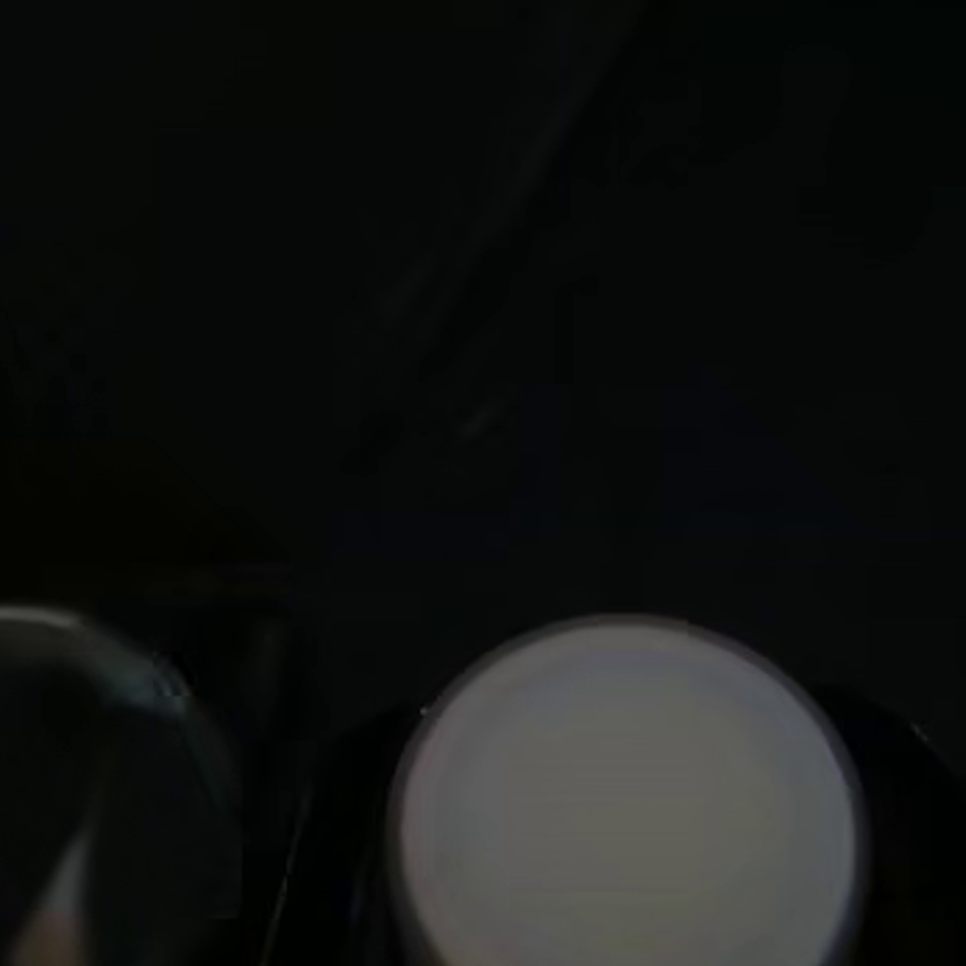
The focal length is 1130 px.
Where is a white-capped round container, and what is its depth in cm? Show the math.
Pixel: (630, 836)
Edge pixels: (393, 883), (864, 883)
Size in pixels = 864 - 393 = 471 px
Actual size ~ 2.9 cm
Distance from the camera = focal length * actual size / size in pixels = 1130 * 2.9 / 471 = 7.0 cm
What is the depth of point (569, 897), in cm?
7.0
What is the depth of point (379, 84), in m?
0.638
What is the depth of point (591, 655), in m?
0.086
